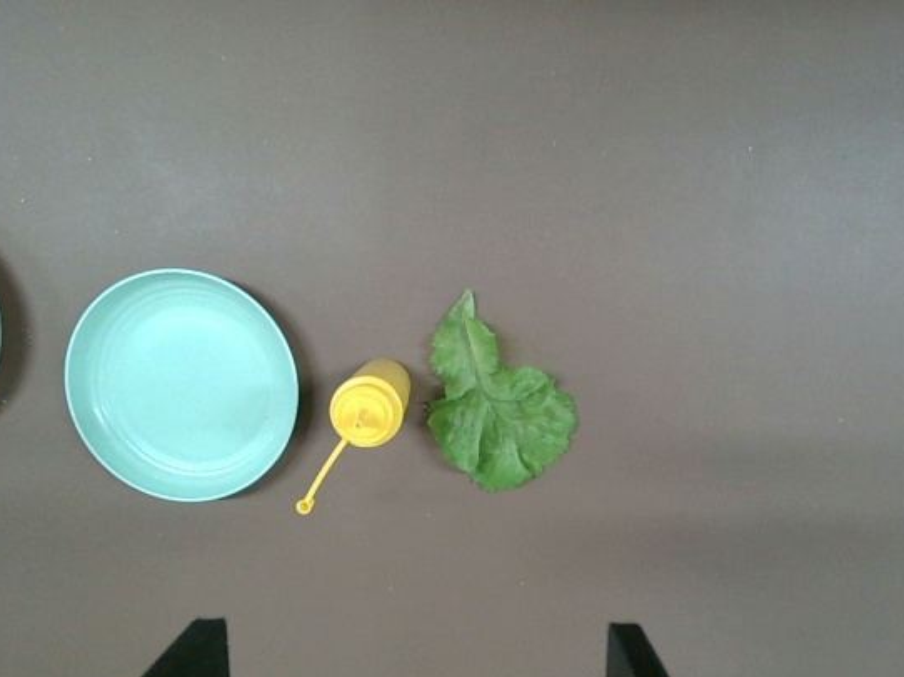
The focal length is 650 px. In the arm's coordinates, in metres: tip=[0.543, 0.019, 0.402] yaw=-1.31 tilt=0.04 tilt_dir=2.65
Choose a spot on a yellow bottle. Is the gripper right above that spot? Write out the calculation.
Yellow bottle: at (367, 407)
Spot straight below the gripper: (460, 408)
Error right in the image ≈ -0.055 m
Error up in the image ≈ 0.022 m
Image right, in the arm's axes = (cos(yaw), sin(yaw)) = (cos(-1.31), sin(-1.31)) = (0.258, -0.966)
Image up, in the arm's axes = (-sin(yaw), cos(yaw)) = (0.966, 0.258)
Move = error right × image right + error up × image up = -0.055 × (0.258, -0.966) + 0.022 × (0.966, 0.258) = (0.007, 0.059) m
Goal = tip + move = (0.543, 0.019) + (0.007, 0.059) = (0.550, 0.078) m
Length of the move = √(0.007² + 0.059²) = 0.059 m
Lined up (within 0.02 m)? 0.059 ≥ 0.02, so no
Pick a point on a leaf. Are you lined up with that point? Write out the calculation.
Leaf: at (501, 421)
Spot straight below the gripper: (460, 408)
Error right in the image ≈ 0.034 m
Error up in the image ≈ -0.011 m
Image right, in the arm's axes = (cos(yaw), sin(yaw)) = (cos(-1.31), sin(-1.31)) = (0.258, -0.966)
Image up, in the arm's axes = (-sin(yaw), cos(yaw)) = (0.966, 0.258)
Move = error right × image right + error up × image up = 0.034 × (0.258, -0.966) + (-0.011) × (0.966, 0.258) = (-0.002, -0.036) m
Goal = tip + move = (0.543, 0.019) + (-0.002, -0.036) = (0.541, -0.017) m
Length of the move = √((-0.002)² + (-0.036)²) = 0.036 m
Lined up (within 0.02 m)? 0.036 ≥ 0.02, so no
